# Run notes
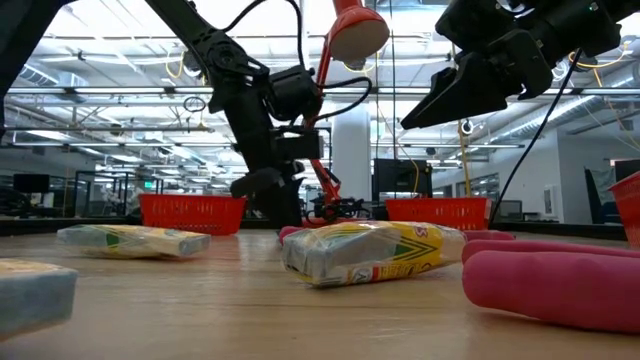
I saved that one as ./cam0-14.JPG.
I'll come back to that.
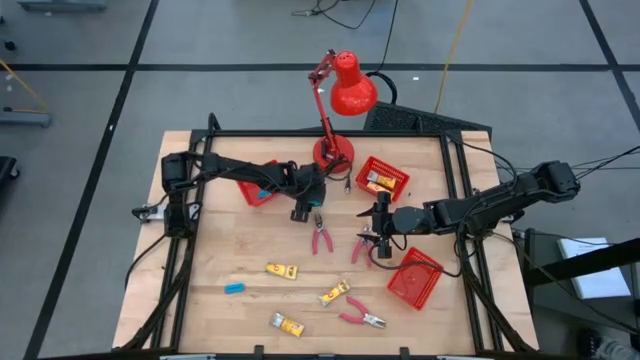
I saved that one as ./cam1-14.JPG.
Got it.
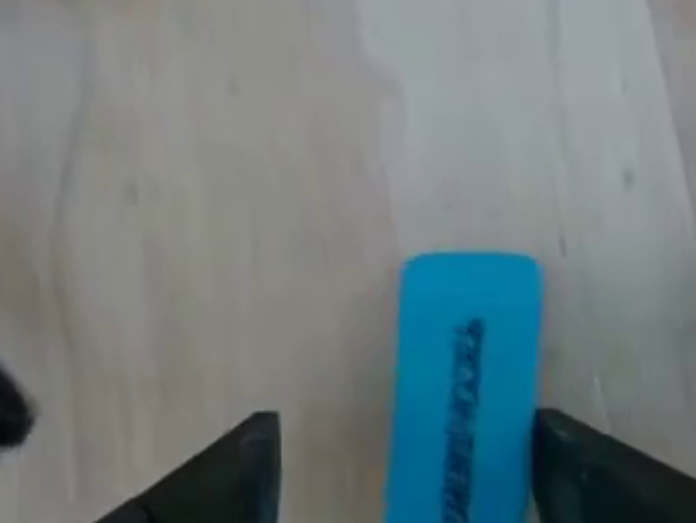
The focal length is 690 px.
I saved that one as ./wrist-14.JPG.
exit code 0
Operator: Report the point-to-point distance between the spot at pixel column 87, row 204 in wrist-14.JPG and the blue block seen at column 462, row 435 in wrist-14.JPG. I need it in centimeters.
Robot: 8.0 centimetres
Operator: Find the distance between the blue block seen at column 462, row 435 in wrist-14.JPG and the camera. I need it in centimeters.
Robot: 10.2 centimetres
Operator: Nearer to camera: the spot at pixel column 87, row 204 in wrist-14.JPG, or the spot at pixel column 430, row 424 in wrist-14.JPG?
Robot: The spot at pixel column 430, row 424 in wrist-14.JPG
